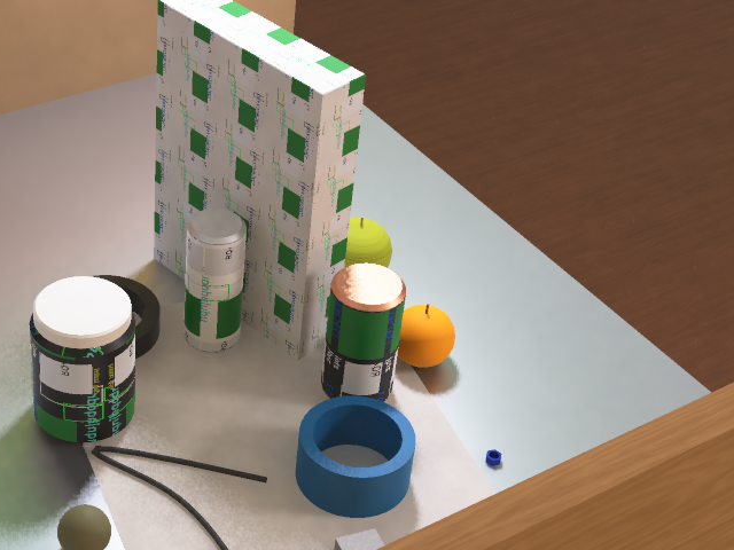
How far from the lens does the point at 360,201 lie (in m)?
1.663

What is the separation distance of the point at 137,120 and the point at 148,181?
0.120m

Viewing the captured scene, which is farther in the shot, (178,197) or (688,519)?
(178,197)

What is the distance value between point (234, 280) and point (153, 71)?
0.510 metres

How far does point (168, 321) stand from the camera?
147.5cm

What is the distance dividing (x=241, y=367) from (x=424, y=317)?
6.92 inches

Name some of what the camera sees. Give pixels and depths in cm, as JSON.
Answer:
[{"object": "box", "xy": [257, 157], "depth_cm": 136.5}, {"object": "can", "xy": [213, 280], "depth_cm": 138.8}]

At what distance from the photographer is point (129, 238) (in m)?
1.571

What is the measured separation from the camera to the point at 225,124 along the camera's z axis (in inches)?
54.23

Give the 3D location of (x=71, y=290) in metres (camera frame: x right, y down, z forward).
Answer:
(-0.250, 0.013, 1.305)

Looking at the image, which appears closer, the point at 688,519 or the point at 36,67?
the point at 688,519

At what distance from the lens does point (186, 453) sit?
1339mm

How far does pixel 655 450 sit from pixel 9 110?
1252 millimetres

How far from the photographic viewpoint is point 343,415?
52.89 inches

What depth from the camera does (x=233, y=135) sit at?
1.376 m

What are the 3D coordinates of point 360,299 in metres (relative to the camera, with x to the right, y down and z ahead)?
(-0.005, 0.021, 1.334)

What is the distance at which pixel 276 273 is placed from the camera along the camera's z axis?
141.5cm

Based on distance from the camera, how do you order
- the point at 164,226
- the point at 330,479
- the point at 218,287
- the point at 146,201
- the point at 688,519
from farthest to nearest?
the point at 146,201 → the point at 164,226 → the point at 218,287 → the point at 330,479 → the point at 688,519
